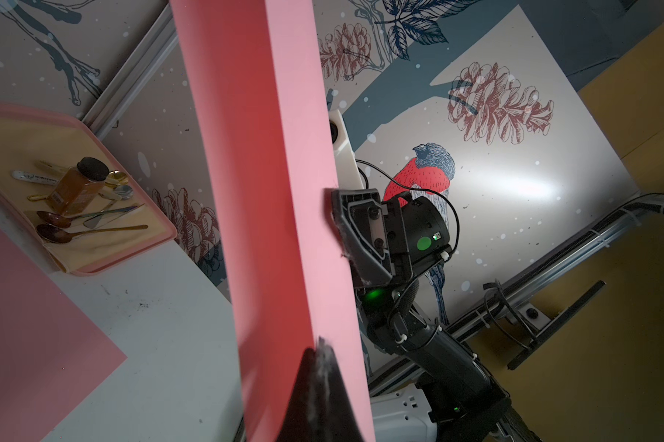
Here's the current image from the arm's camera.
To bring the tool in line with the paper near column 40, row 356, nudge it left.
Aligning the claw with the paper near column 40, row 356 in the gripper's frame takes 357 mm left and 211 mm down.
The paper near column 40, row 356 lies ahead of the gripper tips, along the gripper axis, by 148 mm.
